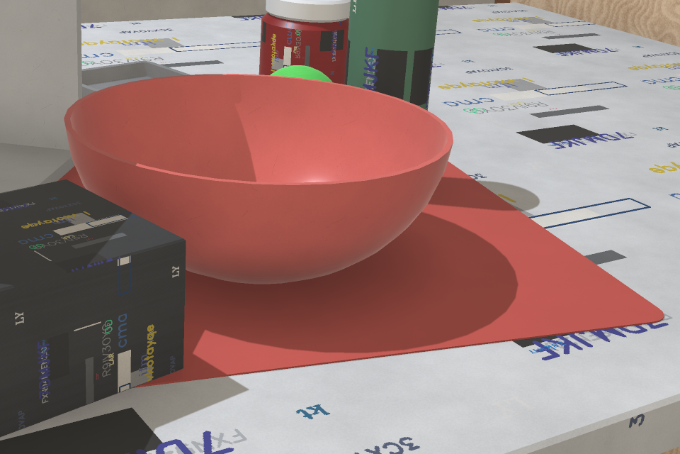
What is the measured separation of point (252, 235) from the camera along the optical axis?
484mm

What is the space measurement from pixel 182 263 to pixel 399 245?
0.631 feet

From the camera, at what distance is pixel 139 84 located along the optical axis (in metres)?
0.62

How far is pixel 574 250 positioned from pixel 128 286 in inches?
11.46

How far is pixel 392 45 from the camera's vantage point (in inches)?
25.23

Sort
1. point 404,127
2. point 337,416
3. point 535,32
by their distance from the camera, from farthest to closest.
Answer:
1. point 535,32
2. point 404,127
3. point 337,416

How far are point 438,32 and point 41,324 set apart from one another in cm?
85.8

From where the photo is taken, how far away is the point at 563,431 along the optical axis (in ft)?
1.44

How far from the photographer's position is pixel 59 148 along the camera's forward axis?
69.9 centimetres

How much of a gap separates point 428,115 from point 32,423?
11.07 inches

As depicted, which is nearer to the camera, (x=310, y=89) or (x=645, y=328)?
(x=645, y=328)

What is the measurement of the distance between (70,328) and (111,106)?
21.6 centimetres

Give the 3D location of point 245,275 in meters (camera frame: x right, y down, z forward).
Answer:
(-0.045, 0.023, 0.517)

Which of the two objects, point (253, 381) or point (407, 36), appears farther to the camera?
point (407, 36)

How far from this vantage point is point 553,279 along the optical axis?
0.58 metres

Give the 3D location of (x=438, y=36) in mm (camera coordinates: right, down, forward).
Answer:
(106, -205, 1175)

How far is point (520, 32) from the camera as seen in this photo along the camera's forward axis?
122.7 cm

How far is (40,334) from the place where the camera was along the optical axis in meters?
0.40

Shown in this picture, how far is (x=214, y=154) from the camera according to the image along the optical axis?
0.64 metres

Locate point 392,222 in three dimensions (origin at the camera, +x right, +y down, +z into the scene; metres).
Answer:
(0.025, -0.002, 0.514)

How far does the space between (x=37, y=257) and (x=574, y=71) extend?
29.64 inches

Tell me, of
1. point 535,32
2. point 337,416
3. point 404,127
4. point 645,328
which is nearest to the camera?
point 337,416
